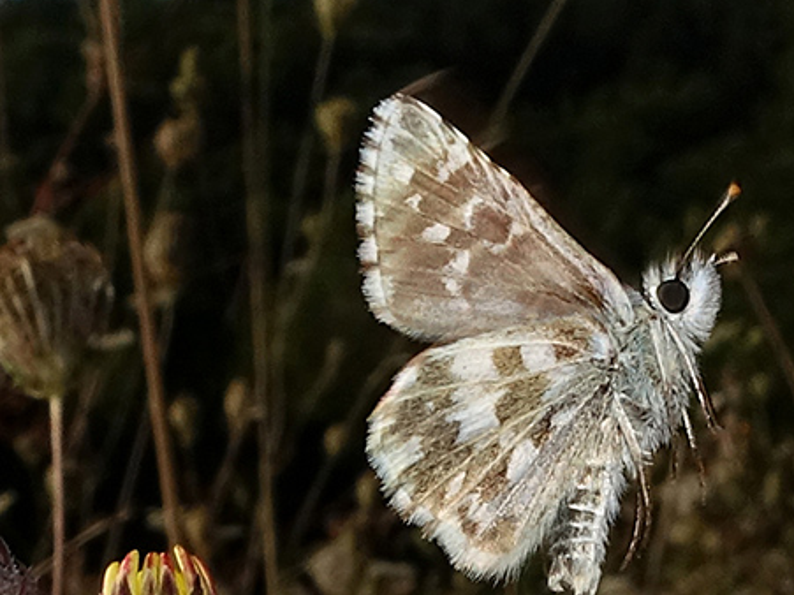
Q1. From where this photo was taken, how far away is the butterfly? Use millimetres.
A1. Its depth is about 132 millimetres.

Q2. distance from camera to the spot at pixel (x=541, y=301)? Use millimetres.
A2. Roughly 132 millimetres.

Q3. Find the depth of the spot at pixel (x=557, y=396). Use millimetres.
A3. Looks like 132 millimetres.

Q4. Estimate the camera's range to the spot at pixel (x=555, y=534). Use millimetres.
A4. It's 125 millimetres away.

